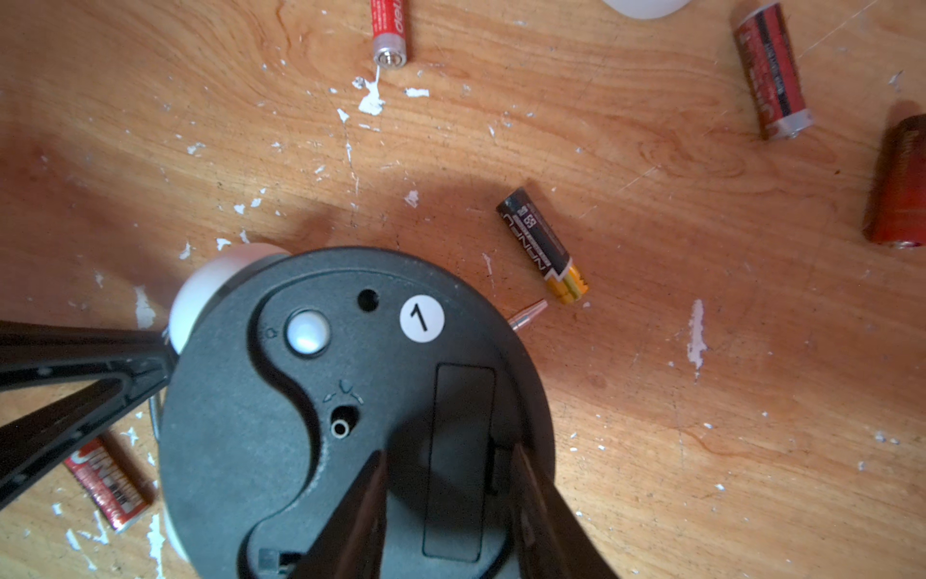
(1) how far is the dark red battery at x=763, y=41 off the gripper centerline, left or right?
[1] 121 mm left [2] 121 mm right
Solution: 2
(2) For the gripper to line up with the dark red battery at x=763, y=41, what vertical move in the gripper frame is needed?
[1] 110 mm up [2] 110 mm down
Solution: 1
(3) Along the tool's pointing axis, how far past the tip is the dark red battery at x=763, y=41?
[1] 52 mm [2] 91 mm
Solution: 2
